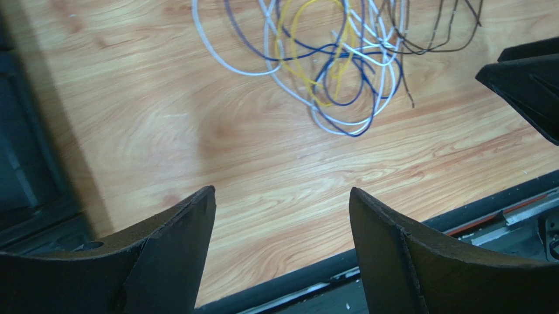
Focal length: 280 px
[request] From this vantage point, how far off is point (119, 213)? Give it in m.
[reply] Close to 0.252 metres.
[request] Let me know the depth of point (490, 147). Give it in m.
[reply] Looks like 0.327 metres.
[request] Point (540, 161) is how far from the camera? Give it in m.
[reply] About 0.347 metres.
